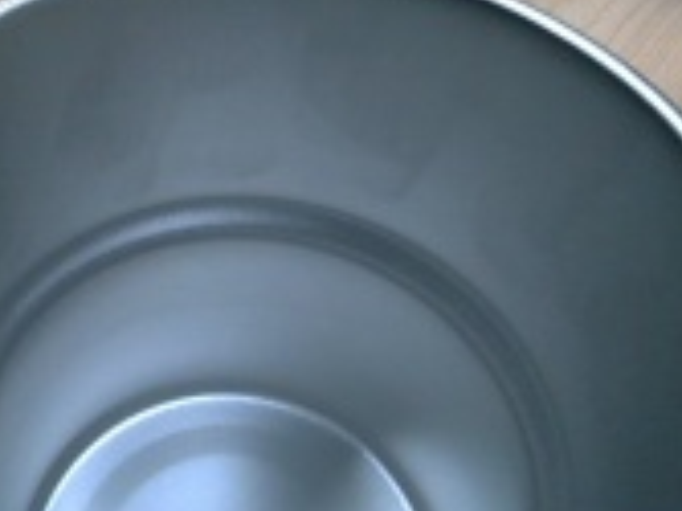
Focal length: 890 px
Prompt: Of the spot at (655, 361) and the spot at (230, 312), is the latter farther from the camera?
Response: Yes.

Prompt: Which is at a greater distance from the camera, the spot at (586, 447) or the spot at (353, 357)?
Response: The spot at (353, 357).

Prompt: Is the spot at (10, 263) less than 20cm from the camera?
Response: Yes.

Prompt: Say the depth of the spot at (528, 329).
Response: 9.9cm.

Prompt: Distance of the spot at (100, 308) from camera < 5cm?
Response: No.

